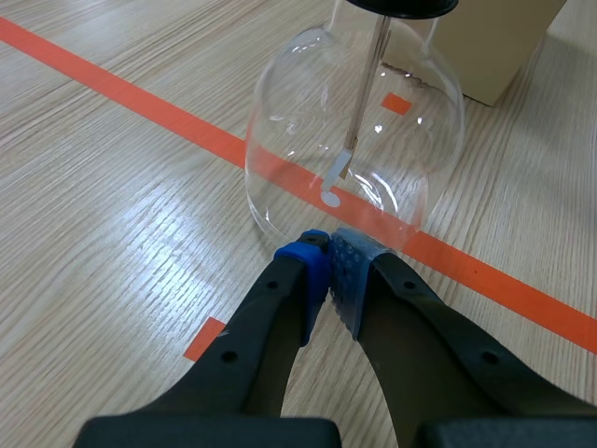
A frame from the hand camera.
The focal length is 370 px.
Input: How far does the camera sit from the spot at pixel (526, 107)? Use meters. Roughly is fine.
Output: 0.29 m
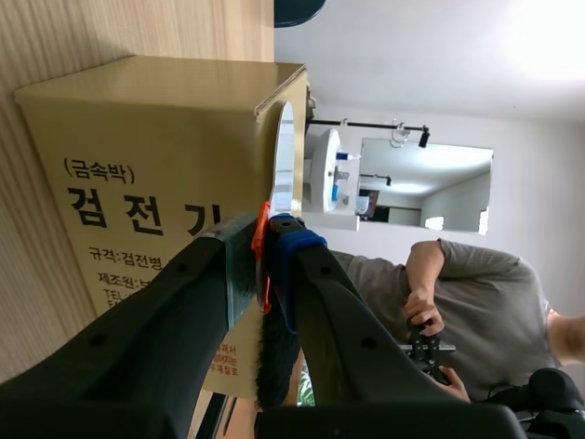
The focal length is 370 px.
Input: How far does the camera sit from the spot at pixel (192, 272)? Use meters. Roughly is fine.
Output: 0.08 m
